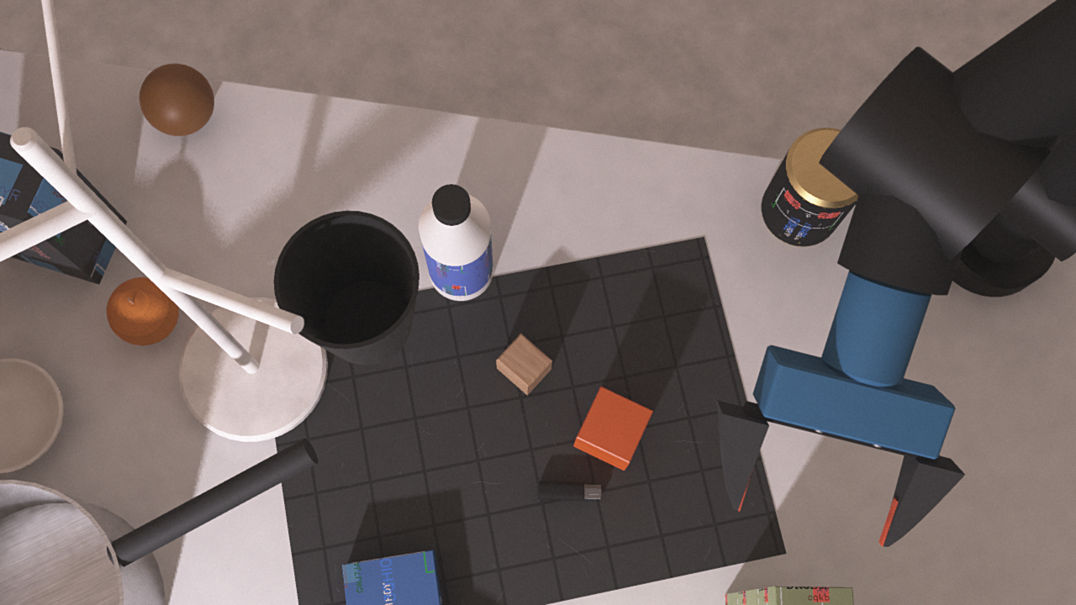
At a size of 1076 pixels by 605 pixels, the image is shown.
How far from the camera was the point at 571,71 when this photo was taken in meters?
1.874

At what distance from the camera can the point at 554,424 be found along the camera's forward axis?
3.297ft

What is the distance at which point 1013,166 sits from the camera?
571mm

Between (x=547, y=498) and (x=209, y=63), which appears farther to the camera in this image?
(x=209, y=63)

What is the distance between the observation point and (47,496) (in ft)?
3.065

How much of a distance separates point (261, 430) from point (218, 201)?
227 millimetres

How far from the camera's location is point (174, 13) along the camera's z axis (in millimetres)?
1889

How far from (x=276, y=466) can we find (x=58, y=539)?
25.5cm

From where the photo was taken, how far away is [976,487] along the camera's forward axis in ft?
3.273

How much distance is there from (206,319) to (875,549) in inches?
23.39

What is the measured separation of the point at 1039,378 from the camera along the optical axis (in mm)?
1026

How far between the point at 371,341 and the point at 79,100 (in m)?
0.566

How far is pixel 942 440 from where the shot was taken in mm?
630

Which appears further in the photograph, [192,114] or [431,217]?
[192,114]

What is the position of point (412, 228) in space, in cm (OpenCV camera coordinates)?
(-11.8, -6.9, 105.5)

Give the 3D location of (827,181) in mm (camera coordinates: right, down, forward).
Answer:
(246, -102, 957)

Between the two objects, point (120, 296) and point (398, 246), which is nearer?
point (398, 246)
